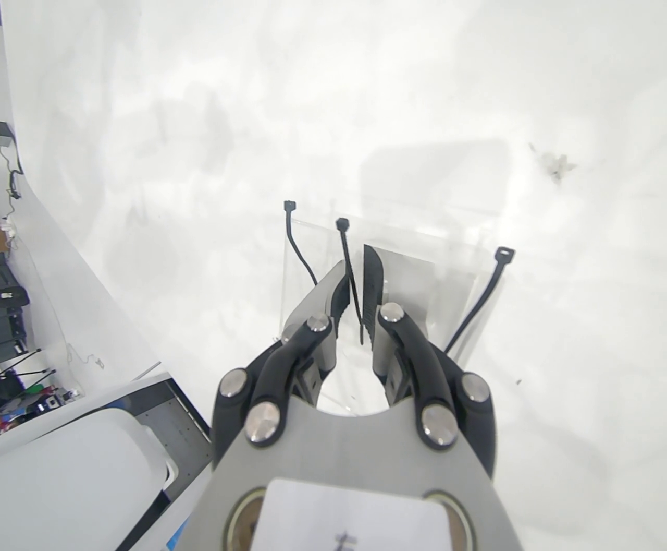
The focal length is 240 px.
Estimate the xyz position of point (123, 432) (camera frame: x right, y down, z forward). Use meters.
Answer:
(-0.299, 0.227, 0.301)

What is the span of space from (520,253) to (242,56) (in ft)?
0.622

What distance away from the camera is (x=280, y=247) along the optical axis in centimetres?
16.3

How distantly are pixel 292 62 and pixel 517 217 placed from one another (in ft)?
0.465

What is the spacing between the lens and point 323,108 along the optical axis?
12.7cm

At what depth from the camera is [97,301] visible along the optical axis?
215.0 cm

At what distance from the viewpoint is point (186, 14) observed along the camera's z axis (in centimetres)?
14.9

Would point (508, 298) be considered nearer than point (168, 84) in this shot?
Yes

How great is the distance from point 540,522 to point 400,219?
19.3cm

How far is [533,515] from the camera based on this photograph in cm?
13.4

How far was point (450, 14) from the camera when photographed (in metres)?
0.096

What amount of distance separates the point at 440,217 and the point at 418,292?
0.042 m

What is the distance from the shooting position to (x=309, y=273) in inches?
6.21

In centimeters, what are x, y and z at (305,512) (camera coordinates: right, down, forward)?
(-0.9, 4.8, 4.4)

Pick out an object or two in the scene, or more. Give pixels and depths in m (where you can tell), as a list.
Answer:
- white tabletop [469, 103]: 0.101 m
- clear acrylic holder [447, 246]

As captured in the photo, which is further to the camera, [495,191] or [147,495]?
[147,495]

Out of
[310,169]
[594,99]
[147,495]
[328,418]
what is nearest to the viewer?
[328,418]

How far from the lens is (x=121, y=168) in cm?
22.3
